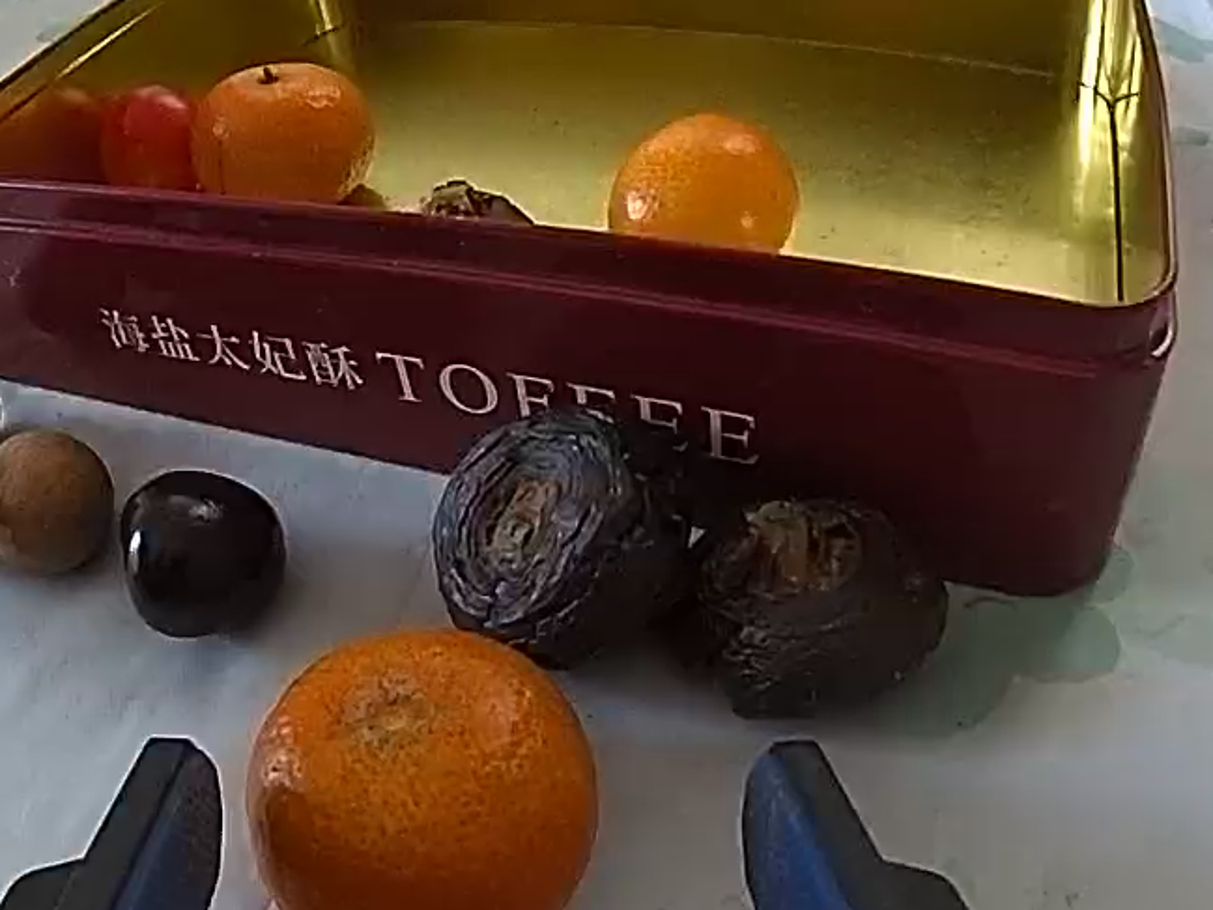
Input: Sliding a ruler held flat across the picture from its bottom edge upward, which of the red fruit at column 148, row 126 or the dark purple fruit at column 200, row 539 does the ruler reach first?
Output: the dark purple fruit
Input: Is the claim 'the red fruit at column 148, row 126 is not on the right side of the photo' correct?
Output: yes
